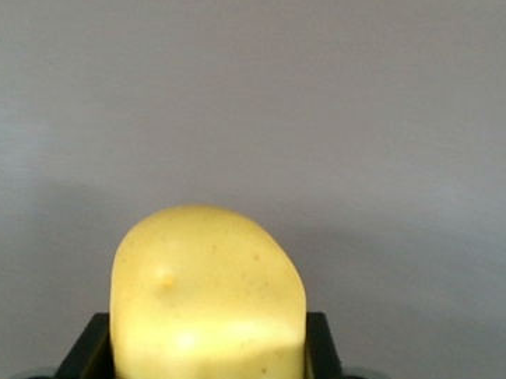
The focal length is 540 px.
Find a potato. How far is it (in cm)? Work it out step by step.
Pixel: (208, 306)
Endpoints: (112, 346), (302, 351)
Size in the image = √((302 - 112)² + (351 - 346)²) = 190 px
True size ≈ 4.8 cm
Distance = focal length × true size / size in the image = 540 × 4.8 / 190 = 13.6 cm
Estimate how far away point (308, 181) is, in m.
0.254
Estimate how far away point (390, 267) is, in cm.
25.4
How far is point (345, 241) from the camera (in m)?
0.253
